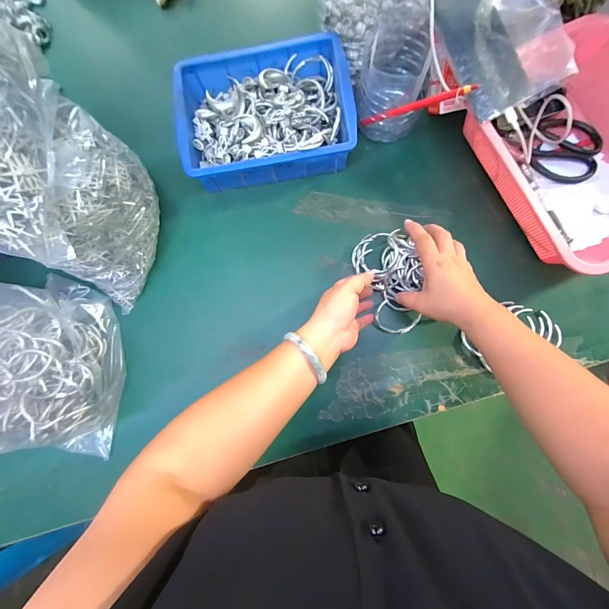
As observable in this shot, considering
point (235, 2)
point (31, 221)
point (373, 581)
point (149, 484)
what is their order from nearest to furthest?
point (373, 581) → point (149, 484) → point (31, 221) → point (235, 2)

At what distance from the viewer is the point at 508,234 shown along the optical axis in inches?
17.26

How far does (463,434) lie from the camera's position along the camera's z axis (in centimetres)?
102.6

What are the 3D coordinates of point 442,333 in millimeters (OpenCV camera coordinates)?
(197, 41, 425)

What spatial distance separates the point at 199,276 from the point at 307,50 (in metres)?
0.36

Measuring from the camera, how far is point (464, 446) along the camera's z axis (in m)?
1.03

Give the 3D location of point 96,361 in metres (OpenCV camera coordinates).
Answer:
(-0.293, 0.081, 0.419)

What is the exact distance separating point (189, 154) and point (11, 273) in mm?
356

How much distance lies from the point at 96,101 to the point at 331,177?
424mm

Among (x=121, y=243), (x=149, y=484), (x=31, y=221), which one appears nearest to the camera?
(x=149, y=484)

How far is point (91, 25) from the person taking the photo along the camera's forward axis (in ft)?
1.76

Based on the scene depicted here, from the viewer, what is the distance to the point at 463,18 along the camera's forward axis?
35.9 centimetres

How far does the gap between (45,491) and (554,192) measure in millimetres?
861

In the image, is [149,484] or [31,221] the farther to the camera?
[31,221]

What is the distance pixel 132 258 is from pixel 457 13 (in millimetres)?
514

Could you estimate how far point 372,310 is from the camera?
43.3 cm

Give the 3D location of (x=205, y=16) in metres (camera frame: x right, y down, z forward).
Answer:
(-0.180, -0.523, 0.539)

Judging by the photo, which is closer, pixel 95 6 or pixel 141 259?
pixel 141 259

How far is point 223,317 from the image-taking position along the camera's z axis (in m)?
0.45

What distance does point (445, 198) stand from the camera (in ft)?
1.46

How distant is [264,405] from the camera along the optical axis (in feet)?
0.95

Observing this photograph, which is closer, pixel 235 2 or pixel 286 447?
pixel 286 447

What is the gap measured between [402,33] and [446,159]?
0.593 ft
